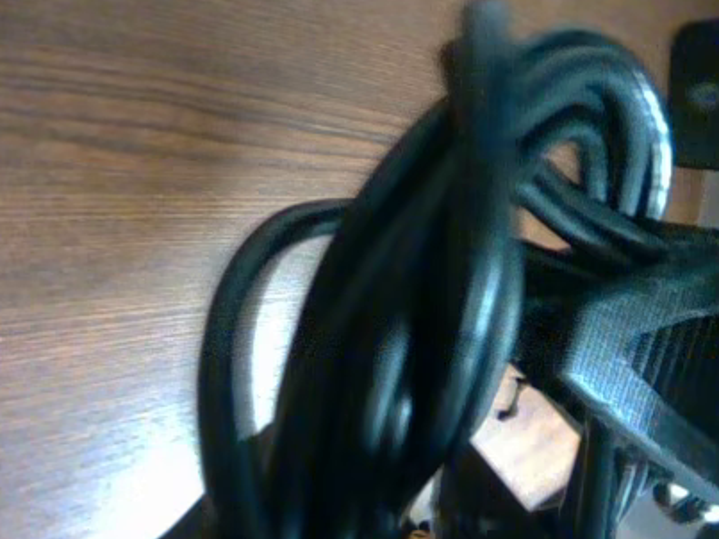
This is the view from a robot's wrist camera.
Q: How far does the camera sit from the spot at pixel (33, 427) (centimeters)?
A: 23.3
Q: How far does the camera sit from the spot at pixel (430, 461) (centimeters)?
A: 8.4
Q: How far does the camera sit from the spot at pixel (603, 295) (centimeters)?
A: 11.0
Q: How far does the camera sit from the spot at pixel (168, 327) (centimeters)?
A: 26.5
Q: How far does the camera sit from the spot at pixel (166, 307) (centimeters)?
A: 26.3
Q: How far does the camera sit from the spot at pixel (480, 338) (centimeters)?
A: 8.1
